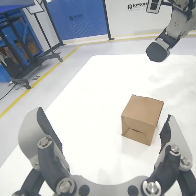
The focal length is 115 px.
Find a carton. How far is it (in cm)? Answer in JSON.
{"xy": [141, 123], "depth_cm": 24.5}
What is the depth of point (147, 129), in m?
0.249
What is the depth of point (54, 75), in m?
2.053
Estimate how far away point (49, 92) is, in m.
1.683
